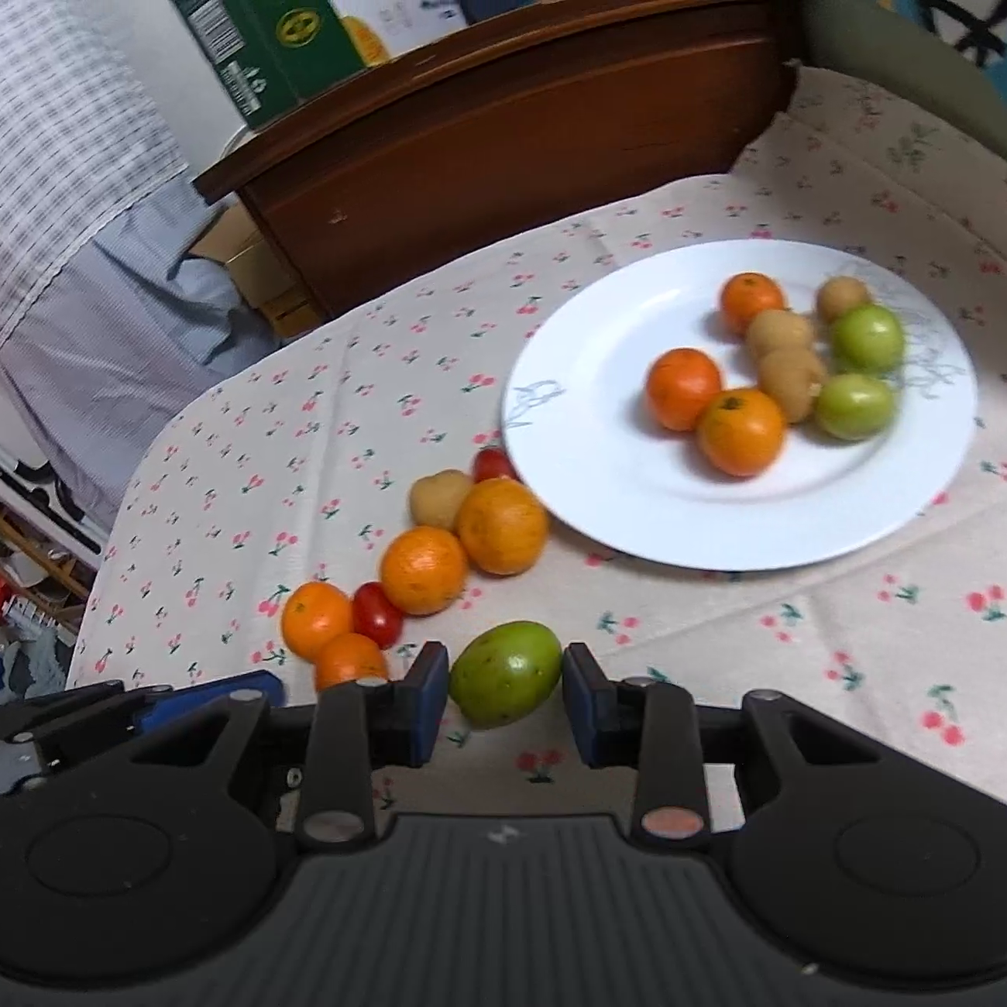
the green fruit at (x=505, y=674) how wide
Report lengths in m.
0.03m.
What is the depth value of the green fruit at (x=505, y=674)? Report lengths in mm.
139mm.
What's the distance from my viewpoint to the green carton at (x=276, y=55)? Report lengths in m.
0.29m.
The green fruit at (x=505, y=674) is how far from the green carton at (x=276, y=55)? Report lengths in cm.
43cm.
